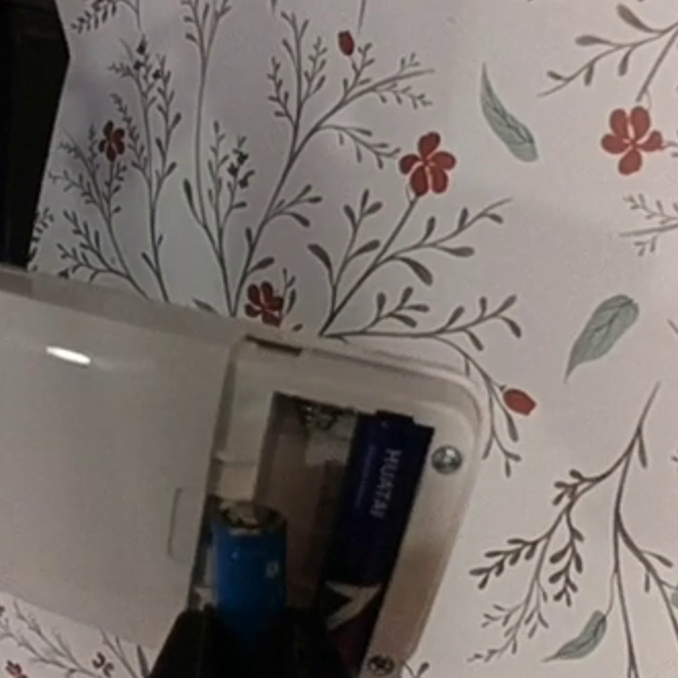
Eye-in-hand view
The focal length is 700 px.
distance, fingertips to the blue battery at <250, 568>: 17 mm.
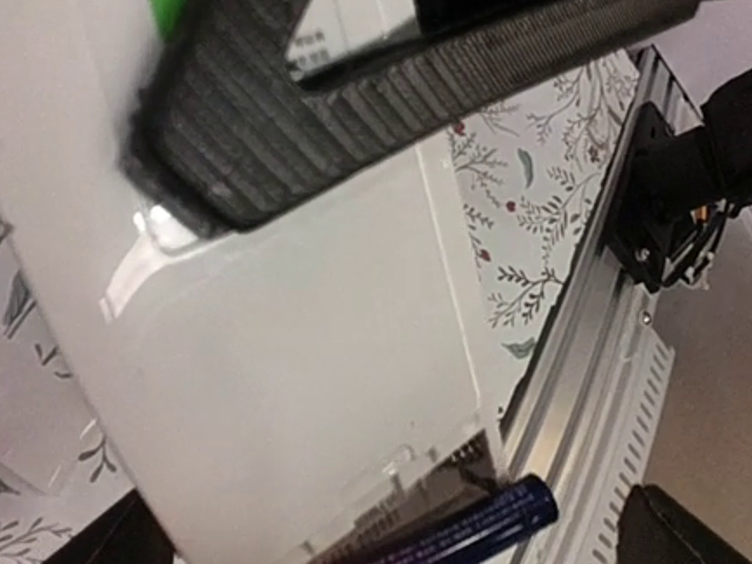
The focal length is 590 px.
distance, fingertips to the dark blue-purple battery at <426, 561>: 12 mm.
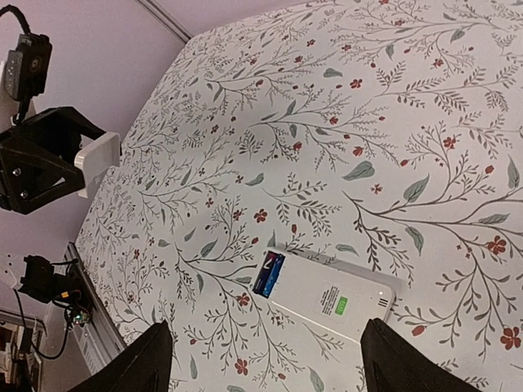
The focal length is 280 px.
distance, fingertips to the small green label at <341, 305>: 136 mm.
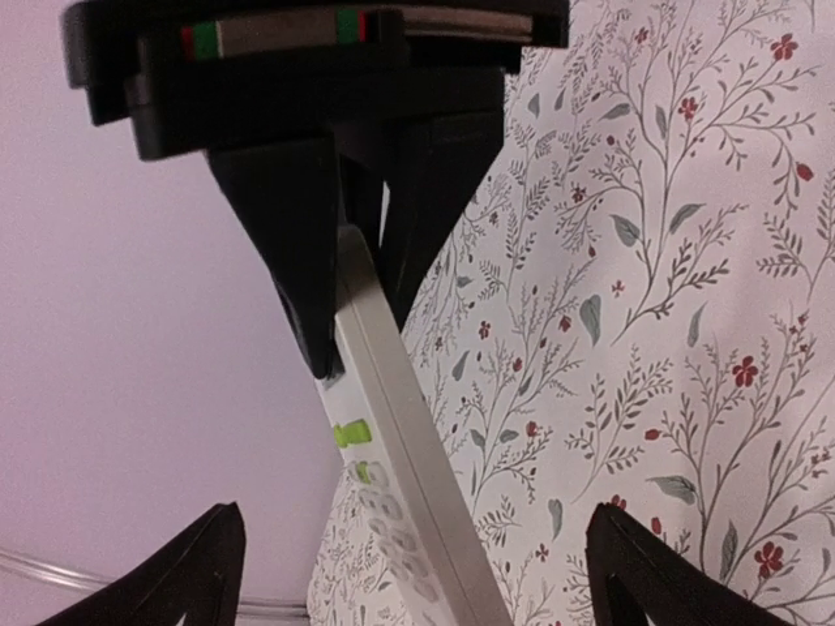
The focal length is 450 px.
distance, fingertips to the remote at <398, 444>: 22 mm.
